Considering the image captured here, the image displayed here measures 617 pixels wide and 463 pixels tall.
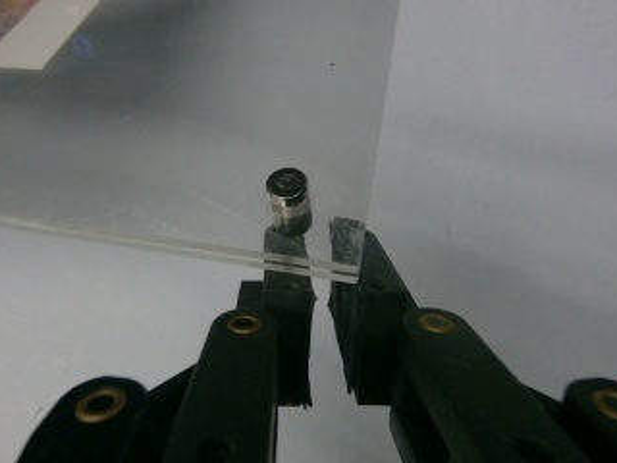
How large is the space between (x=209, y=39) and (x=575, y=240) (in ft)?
0.56

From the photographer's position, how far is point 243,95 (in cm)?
17.9

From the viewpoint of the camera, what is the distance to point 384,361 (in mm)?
75

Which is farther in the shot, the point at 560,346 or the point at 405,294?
the point at 560,346

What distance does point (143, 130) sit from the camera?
184 millimetres

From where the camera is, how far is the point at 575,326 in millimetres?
128

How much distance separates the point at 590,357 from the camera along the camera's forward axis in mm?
125

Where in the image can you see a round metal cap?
(288, 191)

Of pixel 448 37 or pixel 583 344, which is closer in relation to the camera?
pixel 583 344

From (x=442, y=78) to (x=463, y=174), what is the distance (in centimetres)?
4.3

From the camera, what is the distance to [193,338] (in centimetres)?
15.7

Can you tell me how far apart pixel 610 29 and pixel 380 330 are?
0.503 ft

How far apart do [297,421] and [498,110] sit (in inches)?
5.14

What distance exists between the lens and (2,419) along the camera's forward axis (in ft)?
0.55

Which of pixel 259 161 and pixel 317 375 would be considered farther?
pixel 259 161

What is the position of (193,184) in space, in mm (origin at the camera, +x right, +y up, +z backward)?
(-47, 19, -168)

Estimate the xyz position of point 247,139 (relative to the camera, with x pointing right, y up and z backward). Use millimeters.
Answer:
(-25, 37, -170)

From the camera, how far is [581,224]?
137 millimetres
